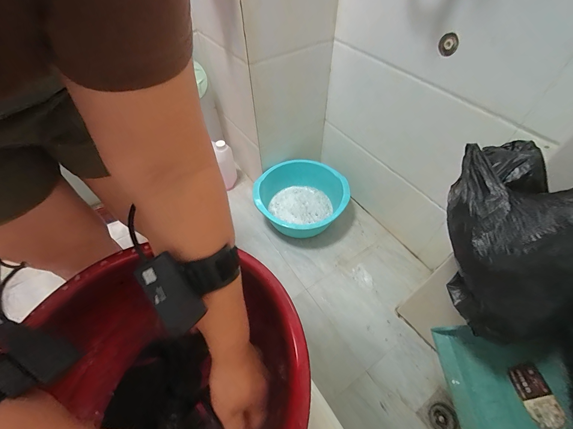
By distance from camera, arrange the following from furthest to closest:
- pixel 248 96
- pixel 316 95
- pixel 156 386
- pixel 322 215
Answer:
pixel 322 215, pixel 316 95, pixel 248 96, pixel 156 386

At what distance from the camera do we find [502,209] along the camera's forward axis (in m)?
0.344

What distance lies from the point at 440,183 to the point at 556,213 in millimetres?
505

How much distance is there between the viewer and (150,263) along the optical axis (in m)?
0.229

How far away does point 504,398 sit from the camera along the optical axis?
429 millimetres

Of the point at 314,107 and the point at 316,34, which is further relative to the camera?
the point at 314,107

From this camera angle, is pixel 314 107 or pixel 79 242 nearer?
pixel 79 242

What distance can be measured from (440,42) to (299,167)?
0.632 meters

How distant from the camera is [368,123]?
0.868 metres

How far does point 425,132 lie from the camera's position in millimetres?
733

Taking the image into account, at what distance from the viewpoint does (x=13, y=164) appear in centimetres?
40.9

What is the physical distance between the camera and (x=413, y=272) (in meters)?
0.929

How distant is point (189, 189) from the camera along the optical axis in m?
0.248

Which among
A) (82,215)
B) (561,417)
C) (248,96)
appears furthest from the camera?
(248,96)

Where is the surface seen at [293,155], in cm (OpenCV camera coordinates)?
(2.9, -24.6, 108.5)

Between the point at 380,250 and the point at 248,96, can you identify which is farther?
the point at 380,250

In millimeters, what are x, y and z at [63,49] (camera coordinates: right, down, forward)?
(-142, -105, 167)

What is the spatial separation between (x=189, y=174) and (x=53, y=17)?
0.425ft

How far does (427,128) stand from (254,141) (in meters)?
0.549

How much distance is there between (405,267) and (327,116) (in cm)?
63.5

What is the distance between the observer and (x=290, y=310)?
344 millimetres

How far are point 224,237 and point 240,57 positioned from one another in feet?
2.165

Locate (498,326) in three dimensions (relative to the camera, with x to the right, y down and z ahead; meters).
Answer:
(0.280, 0.148, 0.347)
